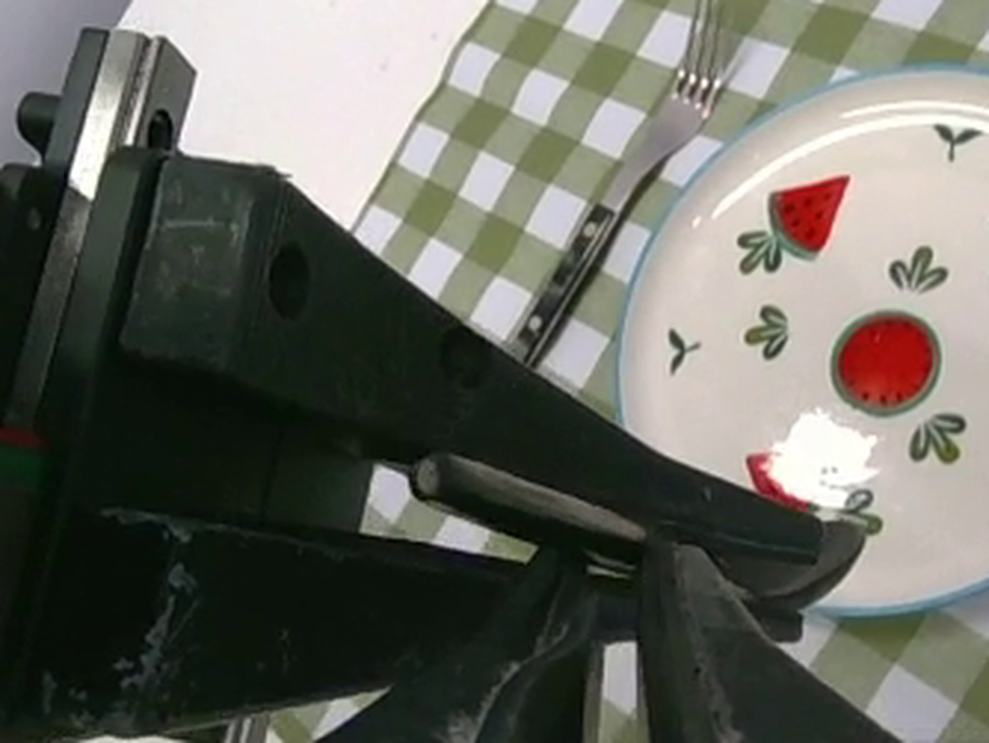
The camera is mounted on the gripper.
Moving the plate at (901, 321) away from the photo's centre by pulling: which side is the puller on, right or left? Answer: right
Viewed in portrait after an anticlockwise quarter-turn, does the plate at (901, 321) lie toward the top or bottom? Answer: top
